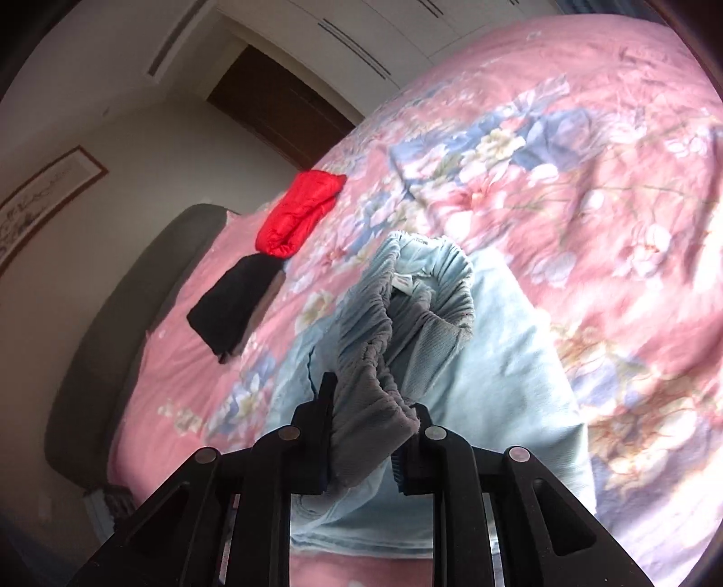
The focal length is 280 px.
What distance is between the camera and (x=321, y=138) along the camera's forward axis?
9.364 feet

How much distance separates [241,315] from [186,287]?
62.0 cm

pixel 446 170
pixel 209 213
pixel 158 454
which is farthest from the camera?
pixel 209 213

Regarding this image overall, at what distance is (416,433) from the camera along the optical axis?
8.2 cm

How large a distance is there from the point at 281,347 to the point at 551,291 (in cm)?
34.9

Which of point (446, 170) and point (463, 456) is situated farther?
point (446, 170)

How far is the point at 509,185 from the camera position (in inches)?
8.80

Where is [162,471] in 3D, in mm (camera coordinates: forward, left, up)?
(443, 460, -373)

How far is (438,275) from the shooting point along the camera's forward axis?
141 mm

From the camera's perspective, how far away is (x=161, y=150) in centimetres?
170.9

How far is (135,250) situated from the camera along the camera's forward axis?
1.344 m

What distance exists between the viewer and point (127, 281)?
96.5 centimetres

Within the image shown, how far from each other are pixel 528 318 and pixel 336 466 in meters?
0.127

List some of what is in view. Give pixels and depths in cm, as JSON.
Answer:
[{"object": "pants", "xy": [505, 388], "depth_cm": 12.8}]

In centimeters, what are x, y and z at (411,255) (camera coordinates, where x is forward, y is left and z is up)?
(14.5, -2.7, 2.9)

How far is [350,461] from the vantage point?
0.266ft

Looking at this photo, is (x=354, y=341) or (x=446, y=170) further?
(x=446, y=170)

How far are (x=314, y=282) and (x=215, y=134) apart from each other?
9.880 ft
